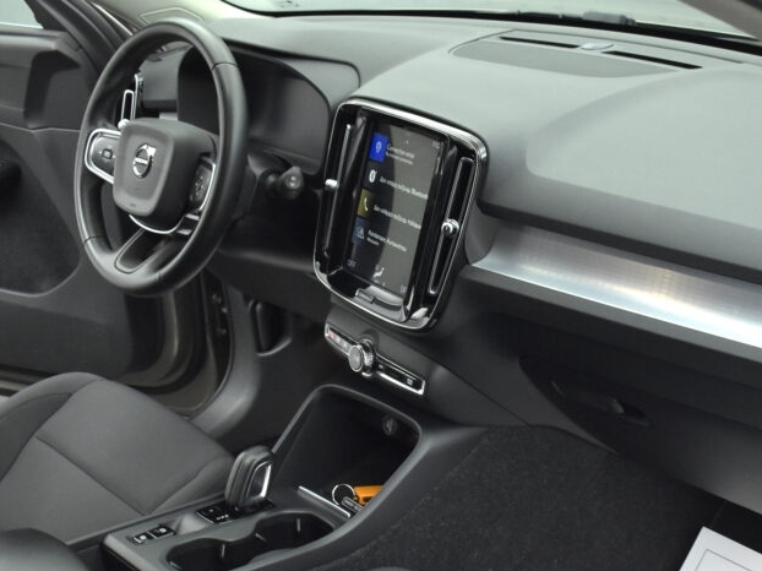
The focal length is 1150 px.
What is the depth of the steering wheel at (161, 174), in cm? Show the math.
Opposite edges: (158, 20), (156, 295)
Physical span ≈ 37.5 cm
Span in the image = √((158 − 156)² + (295 − 20)²) = 275 px
Distance from the camera = focal length × physical span ÷ span in the image = 1150 × 37.5 ÷ 275 = 156.8 cm
